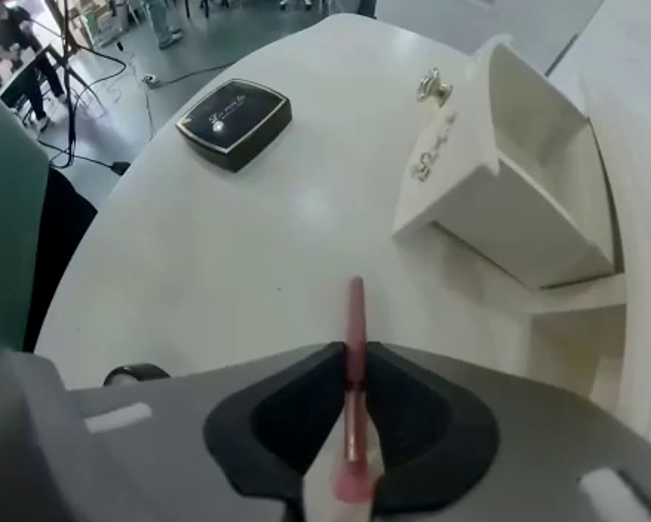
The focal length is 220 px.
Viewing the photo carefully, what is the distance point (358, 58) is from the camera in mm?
163

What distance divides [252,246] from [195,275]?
0.114 ft

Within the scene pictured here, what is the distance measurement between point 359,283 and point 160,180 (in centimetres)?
14.4

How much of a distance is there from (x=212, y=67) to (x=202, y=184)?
1895 mm

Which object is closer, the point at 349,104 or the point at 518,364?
the point at 518,364

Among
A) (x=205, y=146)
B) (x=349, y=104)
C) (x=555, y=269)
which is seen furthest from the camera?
(x=349, y=104)

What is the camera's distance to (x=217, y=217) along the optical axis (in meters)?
0.12

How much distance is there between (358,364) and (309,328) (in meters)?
0.03

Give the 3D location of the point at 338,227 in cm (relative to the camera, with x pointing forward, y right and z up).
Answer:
(11.8, 0.7, 1.8)

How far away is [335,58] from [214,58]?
195.4 centimetres

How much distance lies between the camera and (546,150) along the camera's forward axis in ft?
0.38

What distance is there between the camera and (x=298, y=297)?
0.11 meters

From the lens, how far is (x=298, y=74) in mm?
155

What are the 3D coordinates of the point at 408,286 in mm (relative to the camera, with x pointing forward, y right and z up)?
(108, 42, -14)

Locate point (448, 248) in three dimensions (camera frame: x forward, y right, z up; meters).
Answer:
(0.112, 0.068, 0.006)

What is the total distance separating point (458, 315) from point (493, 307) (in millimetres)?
23

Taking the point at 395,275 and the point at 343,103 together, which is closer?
the point at 395,275

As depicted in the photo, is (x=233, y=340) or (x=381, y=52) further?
(x=381, y=52)

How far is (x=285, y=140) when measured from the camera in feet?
0.44

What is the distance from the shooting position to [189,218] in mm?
122

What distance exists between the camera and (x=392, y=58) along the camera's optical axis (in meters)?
0.17

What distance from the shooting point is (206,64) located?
4.061 ft

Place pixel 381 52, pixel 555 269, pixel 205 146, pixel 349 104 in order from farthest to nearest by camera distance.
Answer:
pixel 381 52, pixel 349 104, pixel 205 146, pixel 555 269
